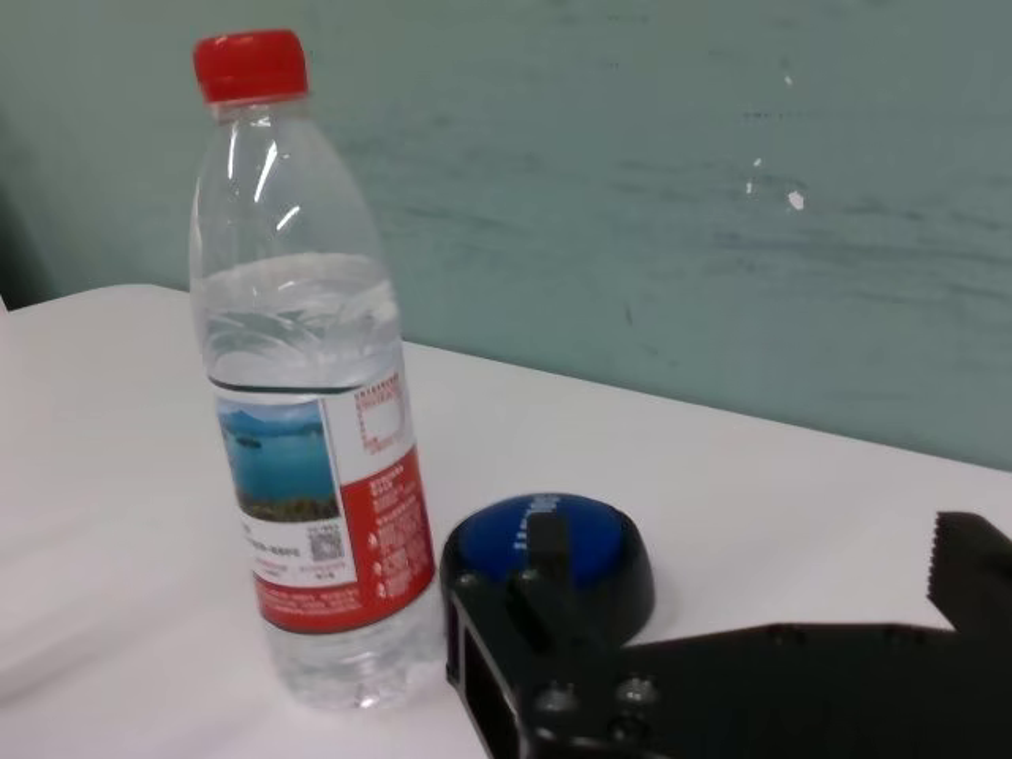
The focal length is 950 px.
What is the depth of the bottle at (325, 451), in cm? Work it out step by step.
Real span ≈ 22.1 cm
Edges: (233, 35), (382, 702)
Span in the image = sqrt((382 - 233)^2 + (702 - 35)^2) = 683 px
Depth = focal length * real span / span in the image = 950 * 22.1 / 683 = 30.7 cm
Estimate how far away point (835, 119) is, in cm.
45.8
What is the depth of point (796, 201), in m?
0.486
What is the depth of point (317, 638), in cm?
32.0
